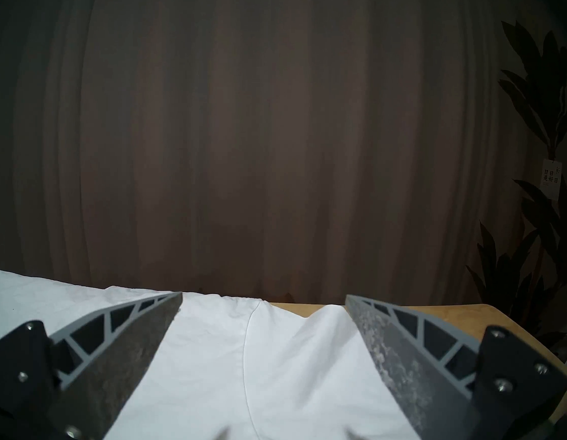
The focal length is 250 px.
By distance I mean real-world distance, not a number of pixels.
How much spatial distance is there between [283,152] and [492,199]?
34.31 inches

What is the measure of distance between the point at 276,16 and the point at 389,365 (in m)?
0.988

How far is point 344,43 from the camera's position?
772 millimetres

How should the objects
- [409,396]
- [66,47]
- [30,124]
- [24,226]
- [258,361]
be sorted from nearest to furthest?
[409,396], [258,361], [66,47], [30,124], [24,226]

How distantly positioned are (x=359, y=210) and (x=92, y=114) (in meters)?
1.014

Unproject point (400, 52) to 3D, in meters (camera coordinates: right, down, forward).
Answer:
(0.408, -0.573, 0.784)

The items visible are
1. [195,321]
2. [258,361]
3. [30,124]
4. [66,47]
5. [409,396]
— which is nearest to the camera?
[409,396]

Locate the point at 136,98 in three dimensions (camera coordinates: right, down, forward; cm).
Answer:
(-49.0, -41.4, 75.1)

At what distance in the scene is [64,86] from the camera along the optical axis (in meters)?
0.697

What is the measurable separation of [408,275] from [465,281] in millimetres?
290

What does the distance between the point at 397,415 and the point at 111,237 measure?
0.997 m

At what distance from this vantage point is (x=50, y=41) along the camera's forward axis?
65.1cm

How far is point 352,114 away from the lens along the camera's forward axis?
0.819 meters

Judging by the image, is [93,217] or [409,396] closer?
[409,396]

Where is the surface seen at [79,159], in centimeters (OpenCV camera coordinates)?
(-73.6, -22.3, 77.4)

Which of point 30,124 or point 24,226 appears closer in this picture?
point 30,124

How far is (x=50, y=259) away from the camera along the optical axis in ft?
2.702

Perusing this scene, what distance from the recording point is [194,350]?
0.226 meters

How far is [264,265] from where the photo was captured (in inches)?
36.72

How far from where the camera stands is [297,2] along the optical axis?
73.8cm

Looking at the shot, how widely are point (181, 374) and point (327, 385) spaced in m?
0.130

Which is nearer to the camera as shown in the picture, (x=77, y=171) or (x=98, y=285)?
(x=77, y=171)

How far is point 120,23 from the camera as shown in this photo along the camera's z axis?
0.691m
